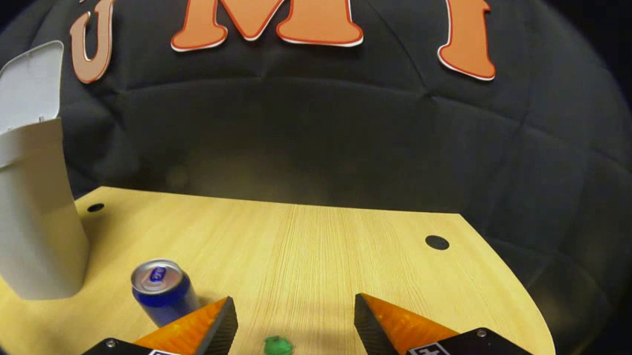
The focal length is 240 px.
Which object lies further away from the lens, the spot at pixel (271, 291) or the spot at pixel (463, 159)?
The spot at pixel (463, 159), I'd say.
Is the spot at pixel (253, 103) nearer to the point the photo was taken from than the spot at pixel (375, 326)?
no
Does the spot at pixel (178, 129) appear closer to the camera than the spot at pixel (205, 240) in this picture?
no
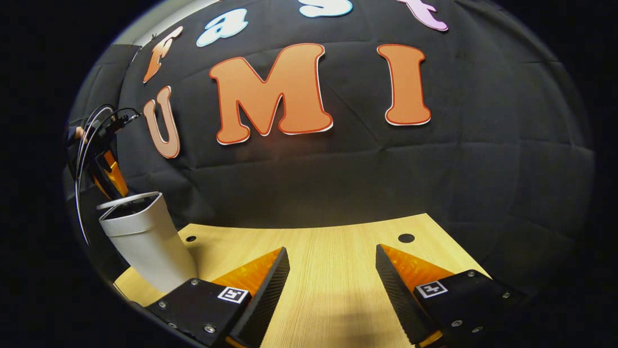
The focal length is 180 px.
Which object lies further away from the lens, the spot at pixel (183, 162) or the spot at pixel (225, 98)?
The spot at pixel (183, 162), I'd say.
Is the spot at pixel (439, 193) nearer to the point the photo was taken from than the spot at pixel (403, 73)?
no
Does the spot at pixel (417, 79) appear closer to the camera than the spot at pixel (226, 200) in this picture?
yes
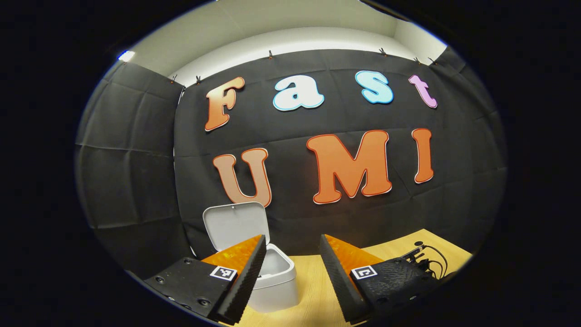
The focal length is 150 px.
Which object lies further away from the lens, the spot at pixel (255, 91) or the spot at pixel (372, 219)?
The spot at pixel (255, 91), I'd say.
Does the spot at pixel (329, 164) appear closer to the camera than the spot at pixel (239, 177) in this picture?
yes
